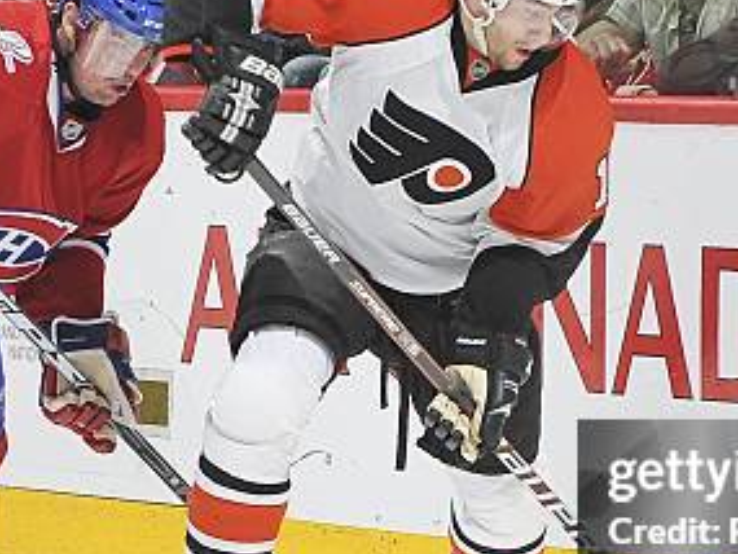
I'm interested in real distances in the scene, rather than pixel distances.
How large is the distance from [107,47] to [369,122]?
0.39m

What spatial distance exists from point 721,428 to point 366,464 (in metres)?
1.20

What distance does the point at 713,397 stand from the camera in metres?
10.5

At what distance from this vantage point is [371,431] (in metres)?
11.6

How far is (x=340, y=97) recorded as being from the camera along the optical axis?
33.2 ft

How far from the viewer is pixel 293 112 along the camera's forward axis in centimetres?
1183

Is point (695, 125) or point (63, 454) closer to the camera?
point (695, 125)

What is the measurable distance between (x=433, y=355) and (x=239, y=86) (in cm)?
78

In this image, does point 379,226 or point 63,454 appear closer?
point 379,226

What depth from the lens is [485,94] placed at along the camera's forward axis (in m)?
9.88

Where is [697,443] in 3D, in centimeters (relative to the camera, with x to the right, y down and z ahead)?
(50, 25, 1061)

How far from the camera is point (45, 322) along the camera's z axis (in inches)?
418

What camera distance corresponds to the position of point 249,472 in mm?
9891

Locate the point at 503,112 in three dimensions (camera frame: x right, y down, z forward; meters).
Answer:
(0.19, -0.23, 9.89)

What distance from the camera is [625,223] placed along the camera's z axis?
1076cm

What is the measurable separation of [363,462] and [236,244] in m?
0.59

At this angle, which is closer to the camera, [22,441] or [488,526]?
[488,526]

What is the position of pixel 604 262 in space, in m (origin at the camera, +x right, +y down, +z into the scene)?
(0.36, -0.02, 10.83)

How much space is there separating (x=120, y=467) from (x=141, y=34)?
271 centimetres

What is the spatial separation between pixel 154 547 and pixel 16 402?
89 cm

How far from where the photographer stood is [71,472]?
1271cm
